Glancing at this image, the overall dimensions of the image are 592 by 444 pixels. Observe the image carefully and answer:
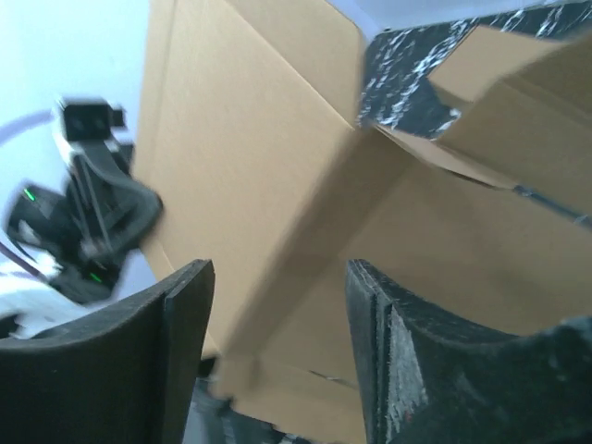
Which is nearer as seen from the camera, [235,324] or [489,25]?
[235,324]

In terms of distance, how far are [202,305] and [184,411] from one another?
35 mm

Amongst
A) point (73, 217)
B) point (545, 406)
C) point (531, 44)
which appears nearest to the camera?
point (545, 406)

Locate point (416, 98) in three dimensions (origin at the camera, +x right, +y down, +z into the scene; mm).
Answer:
(203, -215, 612)

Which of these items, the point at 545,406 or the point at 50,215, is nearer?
the point at 545,406

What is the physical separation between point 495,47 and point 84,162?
0.480 meters

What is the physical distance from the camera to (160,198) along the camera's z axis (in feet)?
0.827

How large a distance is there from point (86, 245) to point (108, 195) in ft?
0.150

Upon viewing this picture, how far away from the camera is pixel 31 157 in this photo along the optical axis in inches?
27.87

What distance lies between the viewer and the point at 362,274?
0.399 ft

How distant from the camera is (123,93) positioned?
734mm

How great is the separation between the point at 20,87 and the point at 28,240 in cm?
47.5

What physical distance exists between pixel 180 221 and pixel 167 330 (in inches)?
5.72

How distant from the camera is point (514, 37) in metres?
0.429

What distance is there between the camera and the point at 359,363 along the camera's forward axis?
11.9 cm

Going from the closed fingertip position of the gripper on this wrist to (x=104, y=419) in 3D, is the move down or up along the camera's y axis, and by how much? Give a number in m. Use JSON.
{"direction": "down", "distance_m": 0.018}

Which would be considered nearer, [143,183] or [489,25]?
[143,183]

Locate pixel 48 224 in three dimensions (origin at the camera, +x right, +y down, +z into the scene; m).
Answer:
(-0.243, -0.001, 0.352)

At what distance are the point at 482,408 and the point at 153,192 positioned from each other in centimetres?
24.5

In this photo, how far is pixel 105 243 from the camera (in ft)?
0.980

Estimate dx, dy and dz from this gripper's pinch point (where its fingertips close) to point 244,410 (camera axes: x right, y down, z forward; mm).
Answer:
(-30, 117, 112)

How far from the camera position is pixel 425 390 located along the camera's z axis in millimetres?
65

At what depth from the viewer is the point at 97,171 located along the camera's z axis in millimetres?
300

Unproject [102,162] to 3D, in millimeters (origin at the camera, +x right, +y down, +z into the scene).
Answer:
(-167, -54, 309)

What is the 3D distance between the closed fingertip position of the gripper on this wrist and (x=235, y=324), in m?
0.077

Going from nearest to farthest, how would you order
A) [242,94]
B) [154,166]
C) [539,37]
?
[242,94] < [154,166] < [539,37]

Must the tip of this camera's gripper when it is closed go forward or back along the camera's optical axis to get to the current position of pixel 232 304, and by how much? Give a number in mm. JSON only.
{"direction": "forward", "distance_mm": 55}
